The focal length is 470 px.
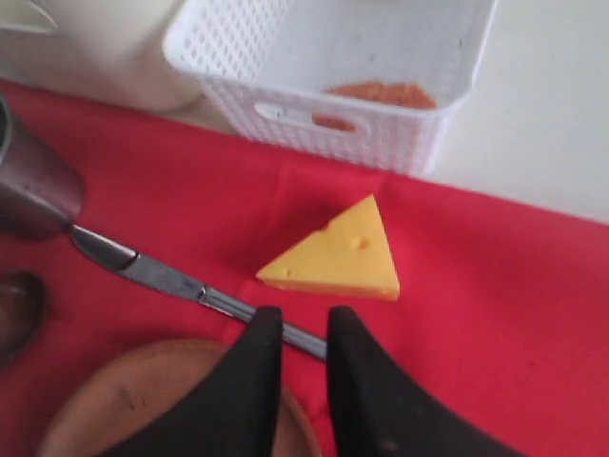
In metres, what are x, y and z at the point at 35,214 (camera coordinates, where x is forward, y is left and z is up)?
(0.271, 0.153, -0.002)

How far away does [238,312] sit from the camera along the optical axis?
256 millimetres

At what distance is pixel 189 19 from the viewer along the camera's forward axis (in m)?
0.238

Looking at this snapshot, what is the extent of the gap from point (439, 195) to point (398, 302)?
62 millimetres

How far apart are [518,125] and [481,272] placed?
0.097 meters

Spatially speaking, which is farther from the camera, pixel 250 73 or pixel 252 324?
pixel 250 73

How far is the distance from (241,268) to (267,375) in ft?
0.598

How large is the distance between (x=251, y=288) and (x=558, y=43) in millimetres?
241

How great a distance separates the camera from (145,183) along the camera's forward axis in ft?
0.979

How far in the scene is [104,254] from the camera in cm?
28.4

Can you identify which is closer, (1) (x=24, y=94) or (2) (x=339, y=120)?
(2) (x=339, y=120)

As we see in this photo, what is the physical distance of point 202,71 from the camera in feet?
0.733

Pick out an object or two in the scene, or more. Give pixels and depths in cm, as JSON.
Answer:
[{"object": "cheese", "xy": [338, 258], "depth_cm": 22.7}, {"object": "knife", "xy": [172, 278], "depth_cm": 27.1}]

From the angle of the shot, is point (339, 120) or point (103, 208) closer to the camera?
point (339, 120)

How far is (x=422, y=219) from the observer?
25.4 cm

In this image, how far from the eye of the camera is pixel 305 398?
0.235 metres

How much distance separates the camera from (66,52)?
10.37 inches

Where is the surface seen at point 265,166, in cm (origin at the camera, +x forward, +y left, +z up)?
(28.5, 2.3, 2.7)
